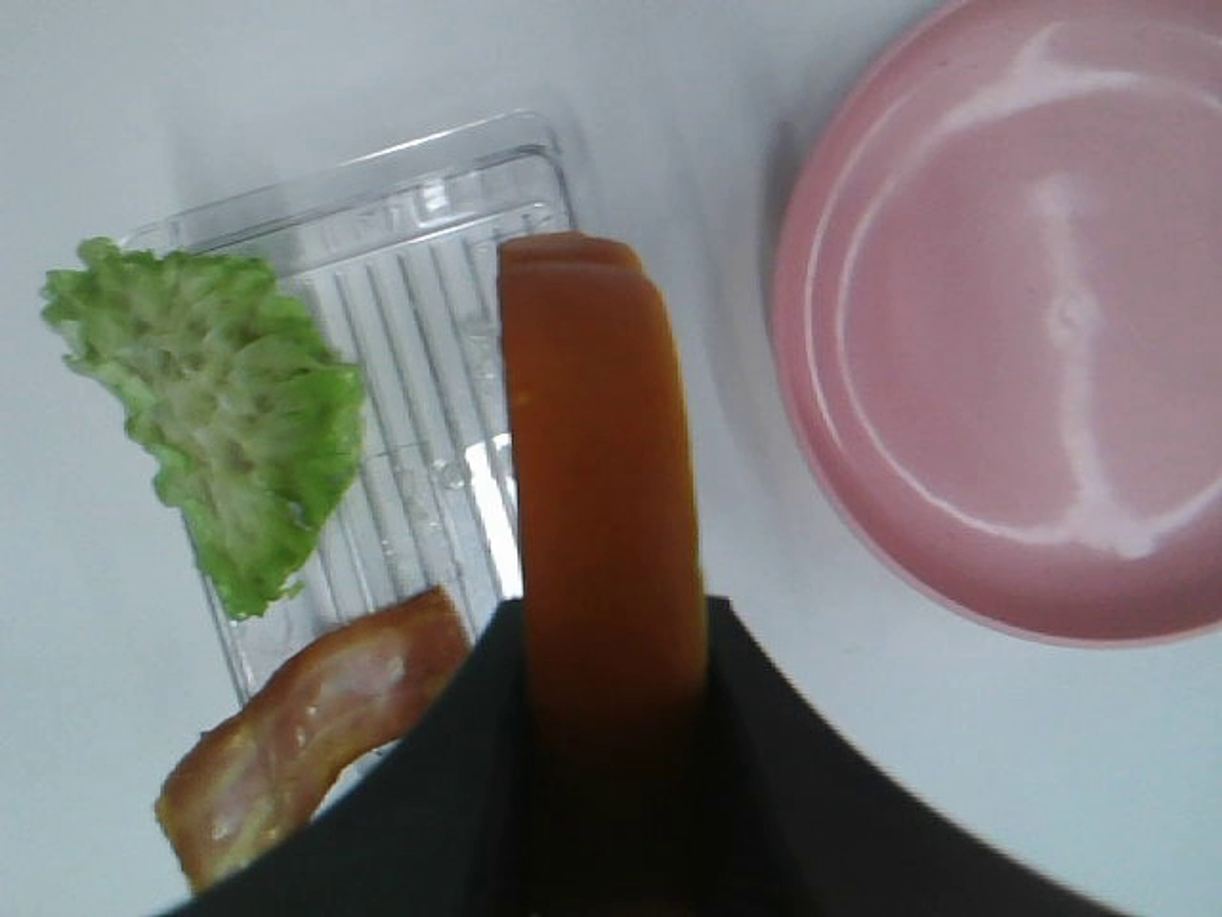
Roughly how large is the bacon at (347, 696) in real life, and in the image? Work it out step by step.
Actual span ≈ 10.7 cm
Edge pixels: (176, 848), (452, 604)
Apparent span = √((452 - 176)² + (848 - 604)²) = 368 px
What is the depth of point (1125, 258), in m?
0.306
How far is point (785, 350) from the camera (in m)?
0.289
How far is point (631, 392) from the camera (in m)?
0.092
